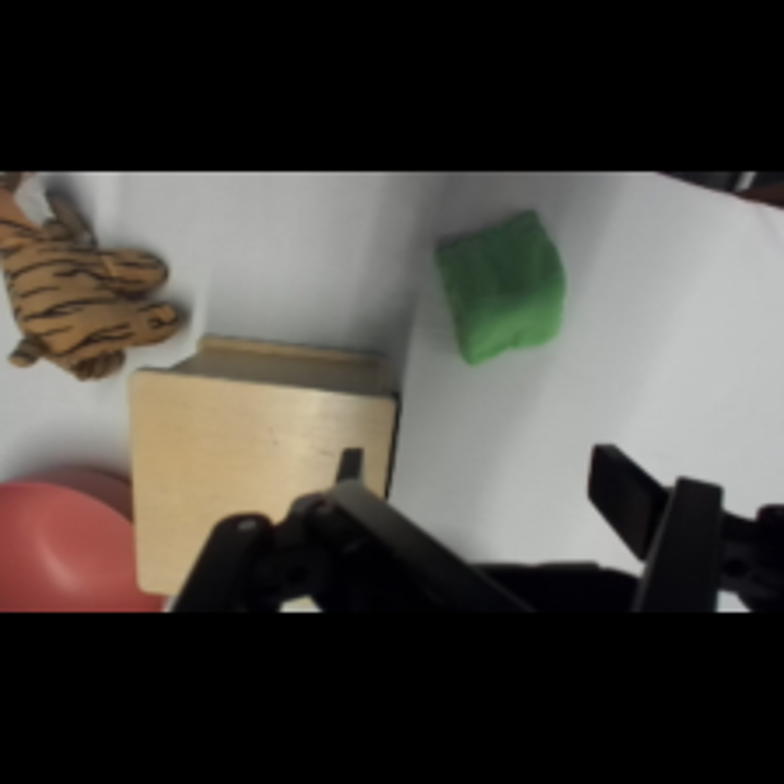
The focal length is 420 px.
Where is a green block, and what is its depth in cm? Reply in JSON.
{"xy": [505, 288], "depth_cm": 28.7}
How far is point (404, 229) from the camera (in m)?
0.316
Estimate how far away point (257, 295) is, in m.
0.326
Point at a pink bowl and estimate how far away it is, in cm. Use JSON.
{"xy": [61, 547], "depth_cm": 37.6}
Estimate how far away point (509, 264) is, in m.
0.294
